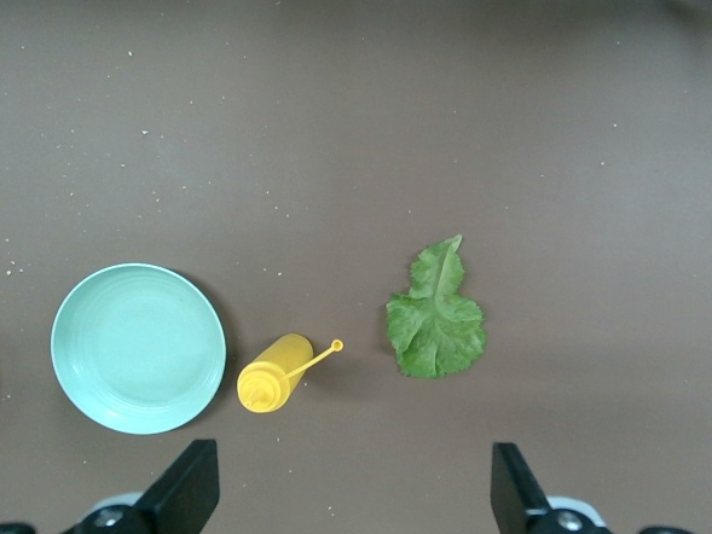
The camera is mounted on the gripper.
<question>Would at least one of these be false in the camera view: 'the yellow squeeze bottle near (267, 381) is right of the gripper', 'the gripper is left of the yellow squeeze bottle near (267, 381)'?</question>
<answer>Yes.</answer>
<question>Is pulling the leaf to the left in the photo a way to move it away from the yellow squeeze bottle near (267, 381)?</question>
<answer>No.</answer>
